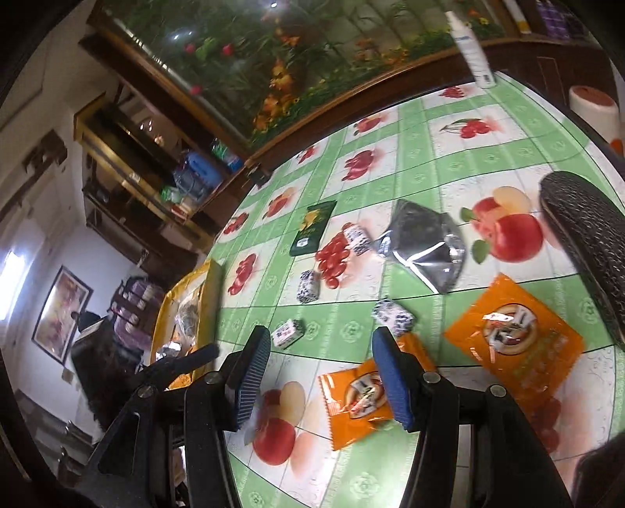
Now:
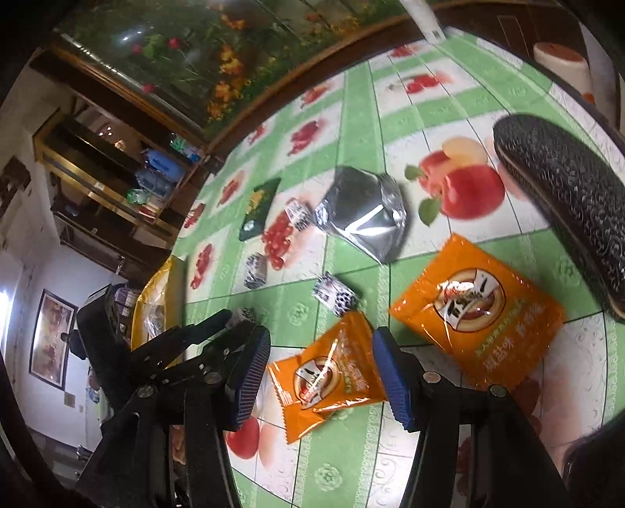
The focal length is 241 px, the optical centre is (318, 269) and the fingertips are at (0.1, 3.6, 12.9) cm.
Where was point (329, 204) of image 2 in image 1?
[393, 234]
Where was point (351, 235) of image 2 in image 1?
[412, 265]
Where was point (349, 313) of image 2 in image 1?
[405, 335]
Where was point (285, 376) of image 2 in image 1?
[338, 387]
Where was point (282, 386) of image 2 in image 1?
[333, 396]
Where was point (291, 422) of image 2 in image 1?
[337, 431]
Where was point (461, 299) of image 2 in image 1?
[505, 328]
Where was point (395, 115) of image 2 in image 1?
[450, 157]
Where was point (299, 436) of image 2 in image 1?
[346, 444]
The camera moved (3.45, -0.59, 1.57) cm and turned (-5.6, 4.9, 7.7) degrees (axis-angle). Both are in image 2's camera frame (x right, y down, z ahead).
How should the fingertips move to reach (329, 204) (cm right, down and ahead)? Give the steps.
Same point in image 1: (393, 234)
Lens distortion: too large to triangulate
Depth by eye ≈ 19.4 cm
Right of the camera ≈ 0.9 cm
Down from the camera ≈ -5.4 cm
Offset = (right, down, depth) − fingertips = (0.9, -5.4, 19.4) − (0.1, 3.6, 12.9) = (0.8, -9.0, 6.5) cm
Between the fingers? no
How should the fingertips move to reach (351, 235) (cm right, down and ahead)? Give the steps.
Same point in image 1: (412, 265)
Lens distortion: too large to triangulate
Depth by eye ≈ 17.7 cm
Right of the camera = (x − centre x) × depth ÷ focal length = (351 − 318) × 17.7 ÷ 241 = 2.4 cm
Down from the camera = (y − centre y) × depth ÷ focal length = (235 − 269) × 17.7 ÷ 241 = -2.5 cm
Offset = (right, down, depth) − fingertips = (2.4, -2.5, 17.7) − (0.1, 3.6, 12.9) = (2.3, -6.1, 4.8) cm
Between the fingers? no
